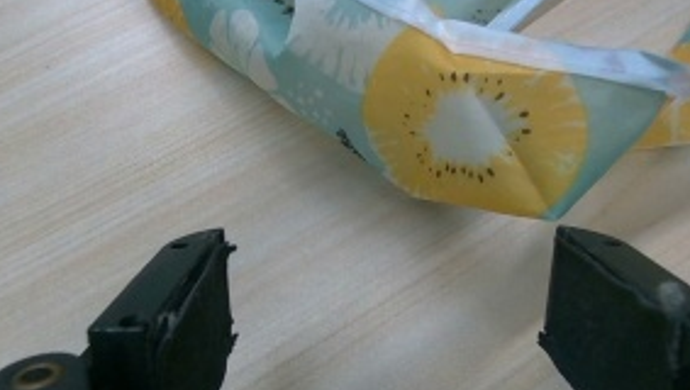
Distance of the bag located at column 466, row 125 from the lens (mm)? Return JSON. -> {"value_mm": 106}
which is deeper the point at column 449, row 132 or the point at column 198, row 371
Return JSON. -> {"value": "point at column 449, row 132"}
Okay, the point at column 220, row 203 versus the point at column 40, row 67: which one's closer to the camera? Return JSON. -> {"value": "point at column 220, row 203"}
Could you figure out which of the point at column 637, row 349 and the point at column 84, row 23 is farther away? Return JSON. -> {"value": "point at column 84, row 23"}
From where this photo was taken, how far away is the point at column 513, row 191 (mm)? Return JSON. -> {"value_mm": 105}
